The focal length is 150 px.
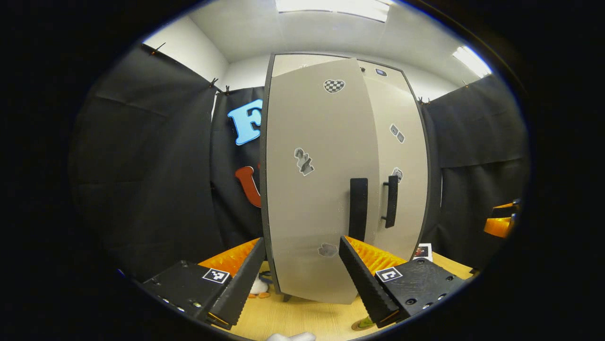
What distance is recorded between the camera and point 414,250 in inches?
15.10

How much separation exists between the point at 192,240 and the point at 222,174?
1.801ft

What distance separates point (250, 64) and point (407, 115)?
177.9 centimetres

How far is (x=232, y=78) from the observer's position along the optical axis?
48.15 inches

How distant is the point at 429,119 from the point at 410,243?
4.327 feet

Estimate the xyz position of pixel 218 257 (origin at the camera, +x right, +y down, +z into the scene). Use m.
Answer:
(-0.065, 0.071, 0.083)

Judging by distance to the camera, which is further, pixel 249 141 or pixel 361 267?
pixel 249 141

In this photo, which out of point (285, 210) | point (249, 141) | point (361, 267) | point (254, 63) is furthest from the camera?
point (254, 63)

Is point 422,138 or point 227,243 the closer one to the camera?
point 422,138

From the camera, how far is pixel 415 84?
3.545 ft

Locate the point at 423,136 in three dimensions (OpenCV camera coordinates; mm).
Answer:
(383, -138, 374)

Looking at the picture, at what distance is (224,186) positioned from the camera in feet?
3.128

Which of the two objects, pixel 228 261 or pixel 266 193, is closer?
pixel 228 261

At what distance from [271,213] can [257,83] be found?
1.395m

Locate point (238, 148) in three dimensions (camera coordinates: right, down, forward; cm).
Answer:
(-46.2, -19.4, 96.6)

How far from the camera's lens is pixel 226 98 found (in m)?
0.925

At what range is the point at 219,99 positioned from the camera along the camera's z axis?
893 mm

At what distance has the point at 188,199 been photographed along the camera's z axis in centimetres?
66.3

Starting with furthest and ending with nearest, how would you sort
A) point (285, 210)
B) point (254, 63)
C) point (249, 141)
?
point (254, 63)
point (249, 141)
point (285, 210)

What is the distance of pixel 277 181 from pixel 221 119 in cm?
93.3

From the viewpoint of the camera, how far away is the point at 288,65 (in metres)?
0.366

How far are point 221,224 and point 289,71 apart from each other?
1148 mm

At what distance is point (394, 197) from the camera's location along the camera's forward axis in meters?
0.265
